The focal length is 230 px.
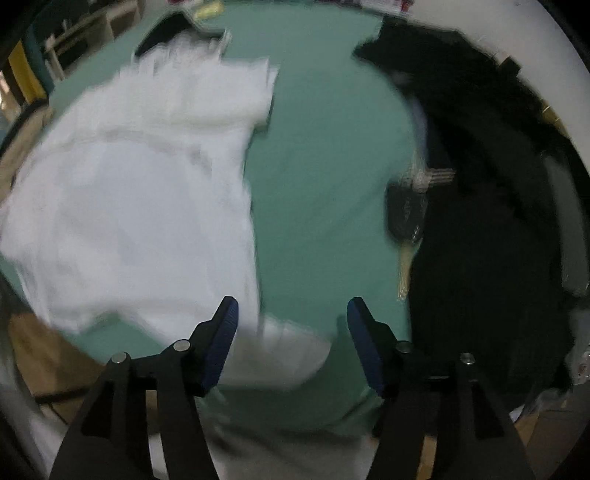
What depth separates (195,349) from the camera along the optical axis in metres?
0.078

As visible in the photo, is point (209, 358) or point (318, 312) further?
point (318, 312)

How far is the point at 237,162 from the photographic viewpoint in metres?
0.217

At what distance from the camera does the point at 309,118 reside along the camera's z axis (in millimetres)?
260

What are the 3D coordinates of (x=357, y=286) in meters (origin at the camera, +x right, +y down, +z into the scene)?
(0.057, 0.038, 0.191)

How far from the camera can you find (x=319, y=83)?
0.968 feet

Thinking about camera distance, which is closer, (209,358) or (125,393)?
(125,393)

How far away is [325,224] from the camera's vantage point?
209 millimetres

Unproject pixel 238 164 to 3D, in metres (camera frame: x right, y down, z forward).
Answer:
(-0.055, -0.080, 0.217)

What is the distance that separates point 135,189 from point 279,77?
27.9 cm

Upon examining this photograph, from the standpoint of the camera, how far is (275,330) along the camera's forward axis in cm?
17.2

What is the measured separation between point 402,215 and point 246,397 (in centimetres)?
21.9

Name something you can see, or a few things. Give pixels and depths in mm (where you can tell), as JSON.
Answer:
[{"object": "black garment", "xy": [497, 221]}, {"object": "key", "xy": [405, 229], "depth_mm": 201}]

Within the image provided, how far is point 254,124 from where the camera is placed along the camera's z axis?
0.792 ft

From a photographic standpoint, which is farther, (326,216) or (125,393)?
(326,216)

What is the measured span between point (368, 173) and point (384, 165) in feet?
0.092

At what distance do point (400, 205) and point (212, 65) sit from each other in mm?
371

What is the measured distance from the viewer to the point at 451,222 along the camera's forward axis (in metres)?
0.195
